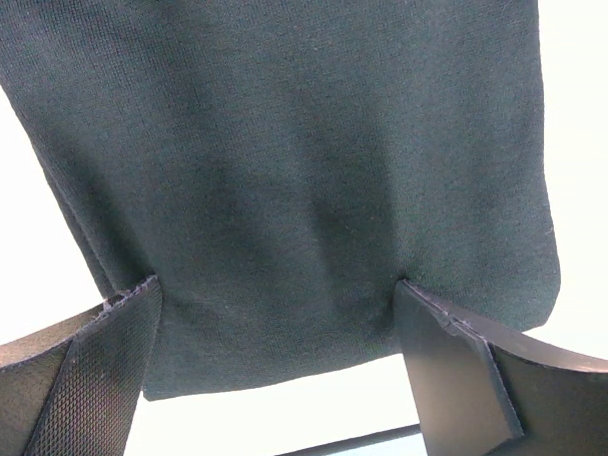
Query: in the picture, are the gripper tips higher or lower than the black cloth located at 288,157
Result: lower
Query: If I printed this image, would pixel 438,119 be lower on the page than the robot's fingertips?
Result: no
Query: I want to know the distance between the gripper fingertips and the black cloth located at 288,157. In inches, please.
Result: 2.1
